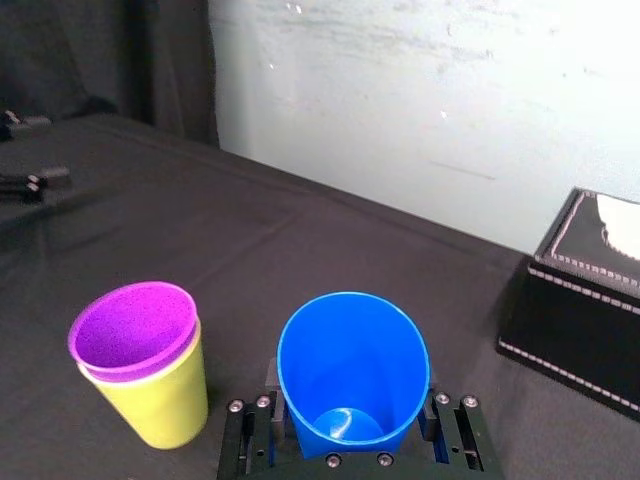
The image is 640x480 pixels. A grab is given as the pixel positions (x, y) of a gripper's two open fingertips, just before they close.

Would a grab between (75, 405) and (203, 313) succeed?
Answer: Yes

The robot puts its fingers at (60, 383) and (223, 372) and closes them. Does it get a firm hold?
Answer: Yes

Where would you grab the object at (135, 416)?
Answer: [[68, 393], [218, 325]]

